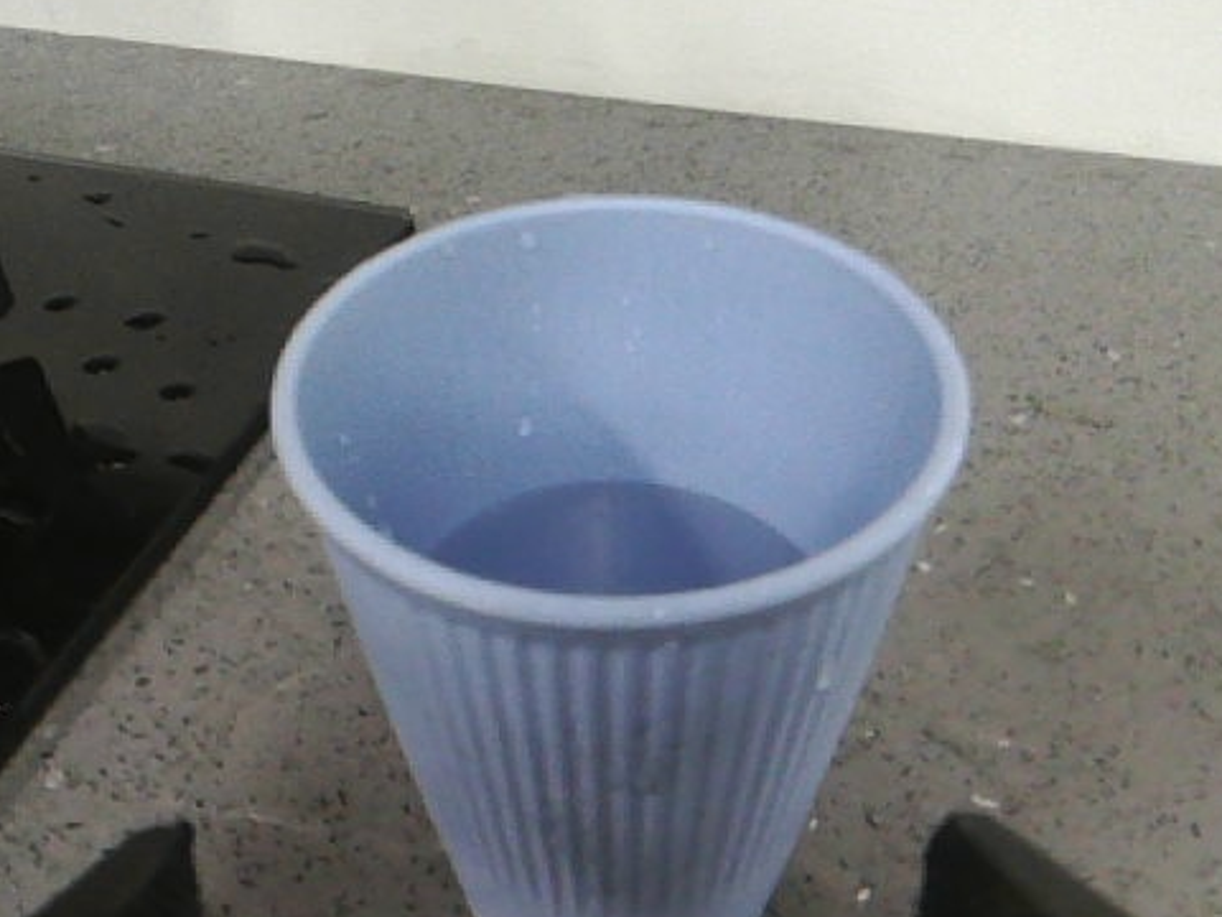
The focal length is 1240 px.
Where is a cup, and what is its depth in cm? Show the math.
Position in the image: (622, 452)
Edges: (533, 205), (799, 831)
Span in the image = sqrt((799 - 533)^2 + (831 - 205)^2) = 680 px
Physical span: about 9.9 cm
Distance = focal length * physical span / span in the image = 1240 * 9.9 / 680 = 18.1 cm
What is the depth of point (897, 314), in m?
0.163
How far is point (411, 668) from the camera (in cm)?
14.6
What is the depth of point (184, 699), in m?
0.254
